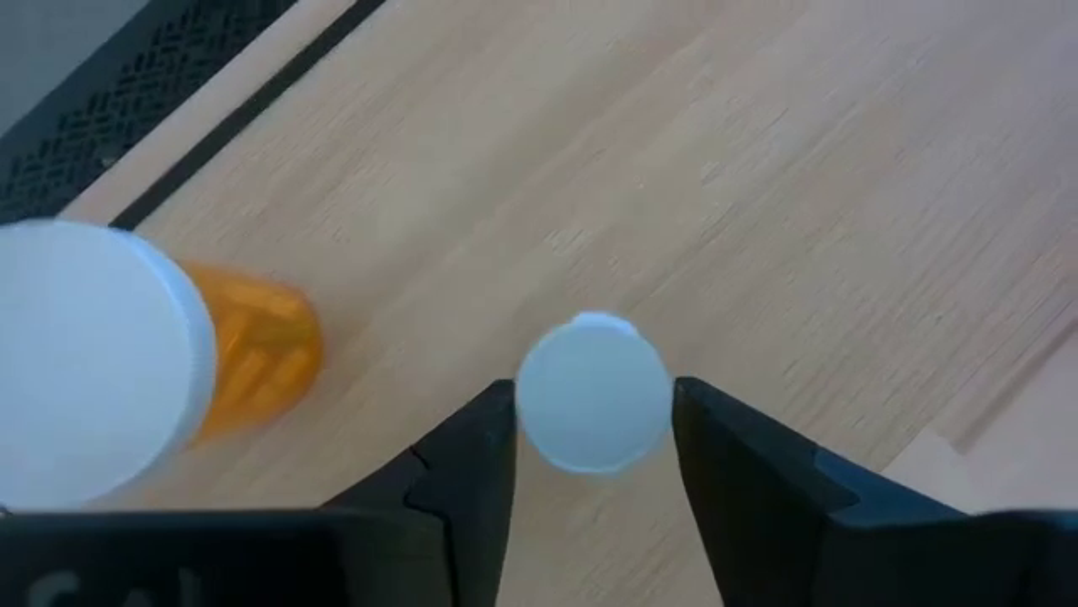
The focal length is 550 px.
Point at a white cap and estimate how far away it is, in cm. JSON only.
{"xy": [106, 327], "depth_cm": 8.4}
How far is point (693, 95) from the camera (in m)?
0.157
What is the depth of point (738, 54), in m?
0.157
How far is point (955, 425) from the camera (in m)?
0.205
